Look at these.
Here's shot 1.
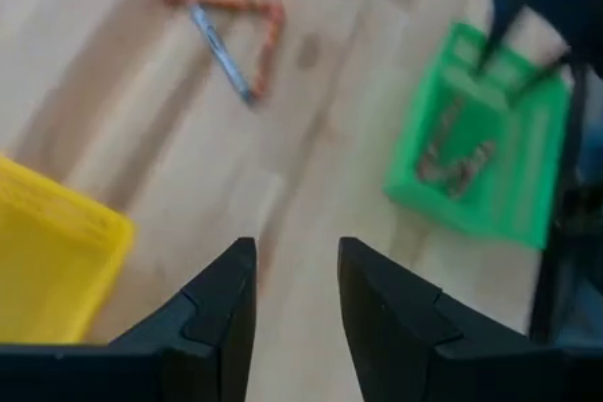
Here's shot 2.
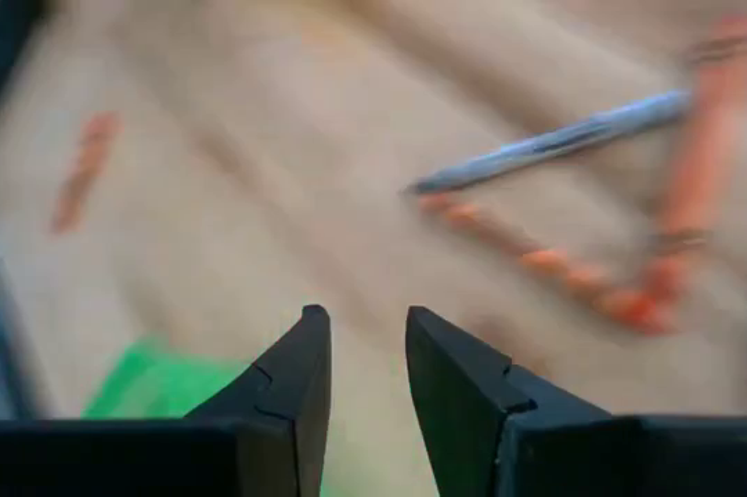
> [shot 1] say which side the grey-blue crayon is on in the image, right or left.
Left.
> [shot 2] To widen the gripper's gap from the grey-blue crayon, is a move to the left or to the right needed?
Left.
